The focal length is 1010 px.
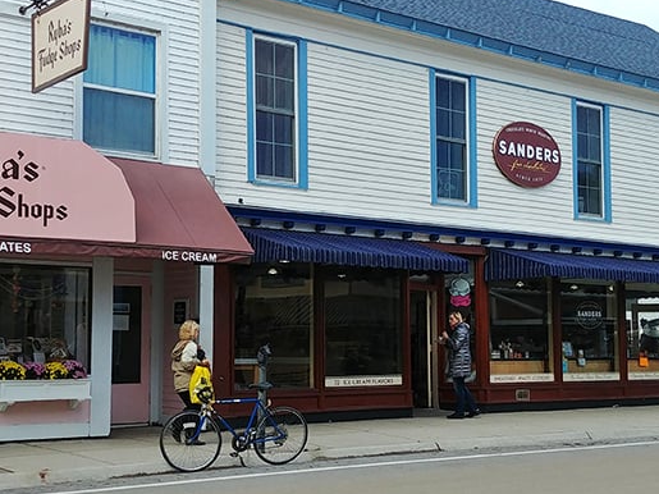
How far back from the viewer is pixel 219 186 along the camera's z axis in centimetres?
1480

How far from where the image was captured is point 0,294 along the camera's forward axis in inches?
510

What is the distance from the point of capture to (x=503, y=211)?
18372 mm

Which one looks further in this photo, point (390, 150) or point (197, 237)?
point (390, 150)

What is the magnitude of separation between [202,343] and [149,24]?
453 cm

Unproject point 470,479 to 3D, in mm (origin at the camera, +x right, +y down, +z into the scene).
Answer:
(1467, 2420, 10455)

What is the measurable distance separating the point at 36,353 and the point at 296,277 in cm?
422

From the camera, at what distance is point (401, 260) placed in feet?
50.6

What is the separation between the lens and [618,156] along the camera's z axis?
20294mm

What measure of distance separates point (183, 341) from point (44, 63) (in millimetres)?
3827

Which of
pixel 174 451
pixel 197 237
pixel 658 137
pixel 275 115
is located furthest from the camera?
pixel 658 137

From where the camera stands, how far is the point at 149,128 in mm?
14144

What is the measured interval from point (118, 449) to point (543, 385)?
29.8 feet

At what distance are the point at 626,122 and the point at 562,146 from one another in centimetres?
200

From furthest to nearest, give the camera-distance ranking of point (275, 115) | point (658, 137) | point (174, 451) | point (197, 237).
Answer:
point (658, 137) > point (275, 115) > point (197, 237) > point (174, 451)

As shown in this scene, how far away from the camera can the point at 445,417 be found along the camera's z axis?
54.3ft

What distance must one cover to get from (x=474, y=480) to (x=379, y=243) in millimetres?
6260

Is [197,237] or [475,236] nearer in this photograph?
[197,237]

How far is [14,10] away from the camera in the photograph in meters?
13.0

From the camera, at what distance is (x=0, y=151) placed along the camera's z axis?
1175 centimetres

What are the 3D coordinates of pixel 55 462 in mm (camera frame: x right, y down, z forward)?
(-2971, 2339, 10856)

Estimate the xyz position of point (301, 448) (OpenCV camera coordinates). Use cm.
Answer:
(-33, 235, 1169)
